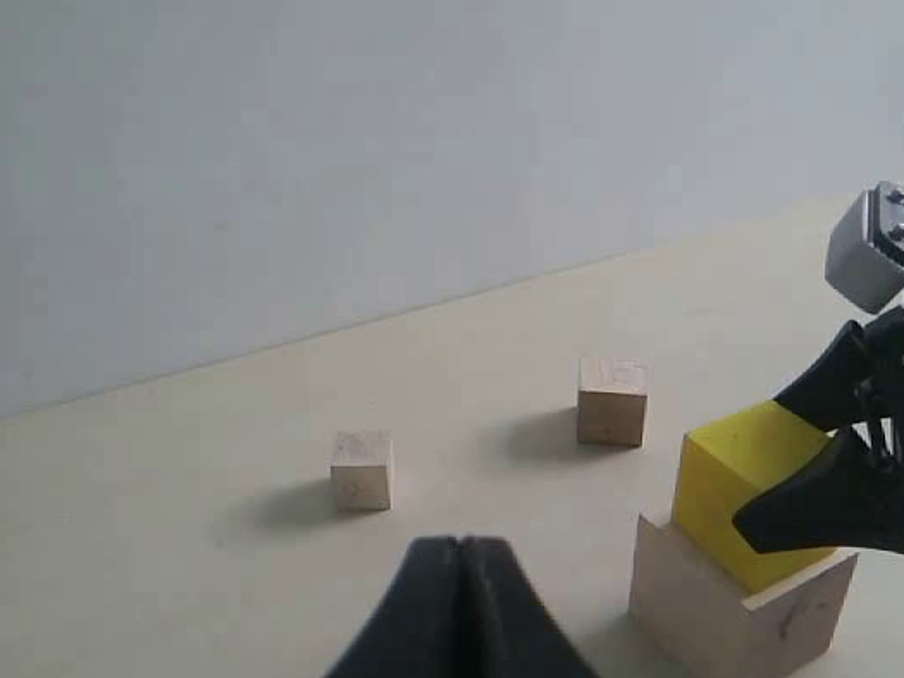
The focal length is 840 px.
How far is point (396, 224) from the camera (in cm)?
76.9
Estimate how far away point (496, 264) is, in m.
0.843
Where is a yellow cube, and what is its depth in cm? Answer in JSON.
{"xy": [746, 451], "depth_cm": 41.2}
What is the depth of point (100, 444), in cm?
66.3
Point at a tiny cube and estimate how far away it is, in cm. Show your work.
Pixel: (360, 455)
Opposite edges: (362, 432), (362, 508)
Span in the image = 508 − 432 = 76 px
Physical span ≈ 5.2 cm
Depth = focal length × physical span / span in the image = 840 × 5.2 / 76 = 57.5 cm
